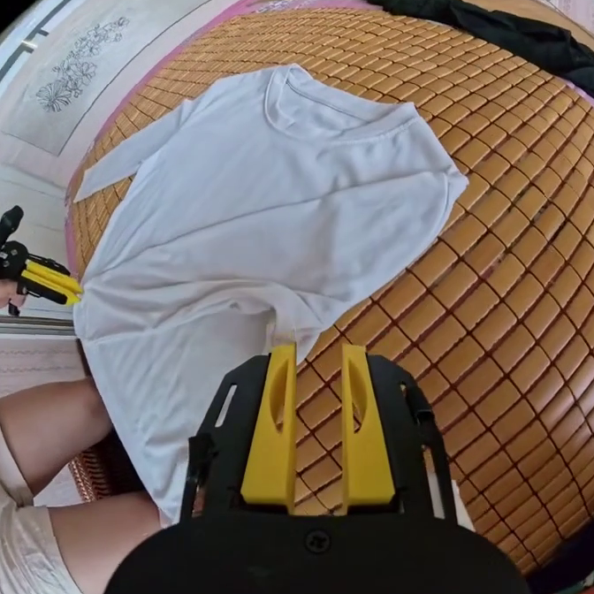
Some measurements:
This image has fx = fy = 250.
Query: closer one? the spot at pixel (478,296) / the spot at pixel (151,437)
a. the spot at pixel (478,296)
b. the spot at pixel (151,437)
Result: a.
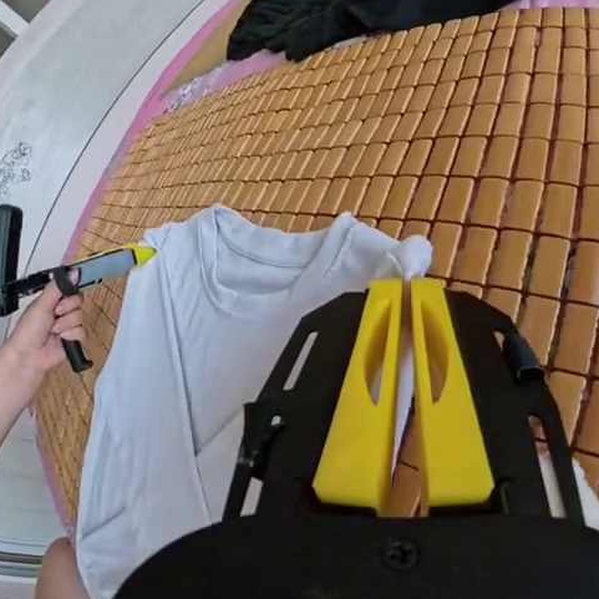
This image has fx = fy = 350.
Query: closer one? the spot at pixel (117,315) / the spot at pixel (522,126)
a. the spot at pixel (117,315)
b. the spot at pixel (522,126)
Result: b.
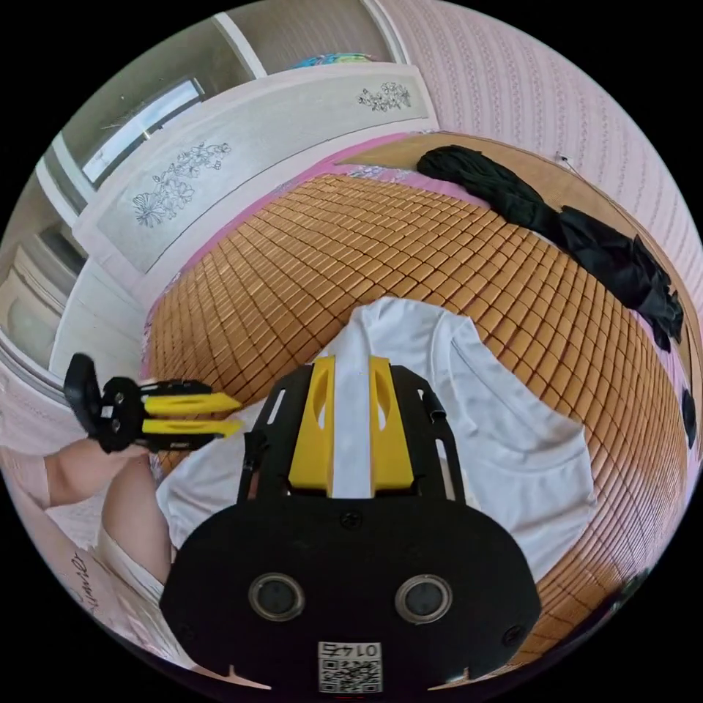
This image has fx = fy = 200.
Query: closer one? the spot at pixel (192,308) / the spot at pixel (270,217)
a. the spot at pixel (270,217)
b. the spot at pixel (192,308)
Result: b.
